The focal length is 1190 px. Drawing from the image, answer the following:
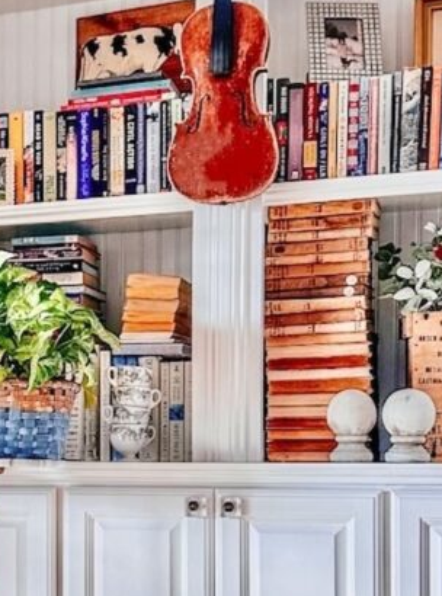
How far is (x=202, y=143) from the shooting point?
2.47 meters

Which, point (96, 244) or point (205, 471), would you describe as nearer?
point (205, 471)

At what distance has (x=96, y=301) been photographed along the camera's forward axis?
2.77 metres

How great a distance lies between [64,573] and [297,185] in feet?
3.03

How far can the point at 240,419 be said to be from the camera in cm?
244

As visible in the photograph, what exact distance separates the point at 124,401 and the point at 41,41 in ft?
3.18

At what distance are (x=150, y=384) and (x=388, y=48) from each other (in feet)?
2.99

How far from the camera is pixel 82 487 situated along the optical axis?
2.40 m

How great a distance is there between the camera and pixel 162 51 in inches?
110

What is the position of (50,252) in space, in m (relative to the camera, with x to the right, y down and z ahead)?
(-0.39, -0.10, 2.72)

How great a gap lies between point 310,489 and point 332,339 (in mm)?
340

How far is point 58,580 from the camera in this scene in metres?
2.39

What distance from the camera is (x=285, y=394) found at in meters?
2.48

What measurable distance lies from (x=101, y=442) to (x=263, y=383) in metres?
0.39

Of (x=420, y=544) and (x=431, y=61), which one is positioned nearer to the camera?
(x=420, y=544)

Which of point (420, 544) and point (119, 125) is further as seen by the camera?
point (119, 125)

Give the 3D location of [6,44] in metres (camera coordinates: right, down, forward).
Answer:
(-0.52, -0.61, 2.99)

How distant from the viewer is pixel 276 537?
2.29m

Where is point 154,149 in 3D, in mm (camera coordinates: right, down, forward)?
(-143, -313, 2612)

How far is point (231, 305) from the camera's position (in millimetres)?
2479

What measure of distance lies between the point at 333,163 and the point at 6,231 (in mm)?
781
